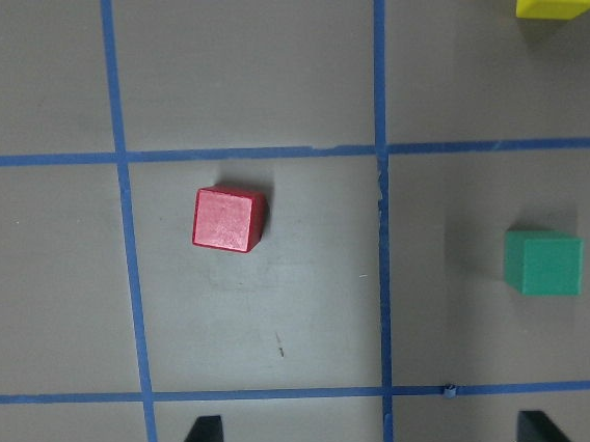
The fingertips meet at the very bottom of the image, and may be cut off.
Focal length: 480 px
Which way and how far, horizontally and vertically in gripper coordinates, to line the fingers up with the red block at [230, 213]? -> left 9.6cm; up 6.1cm
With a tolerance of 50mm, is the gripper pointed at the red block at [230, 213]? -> no
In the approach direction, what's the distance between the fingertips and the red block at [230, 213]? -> 24.3cm
